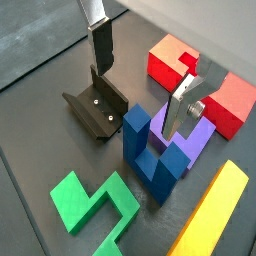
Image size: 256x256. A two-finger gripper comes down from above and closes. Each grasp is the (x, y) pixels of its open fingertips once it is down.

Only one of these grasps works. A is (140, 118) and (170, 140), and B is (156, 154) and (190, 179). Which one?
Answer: B

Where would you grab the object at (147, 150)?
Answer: [[117, 146], [157, 128]]

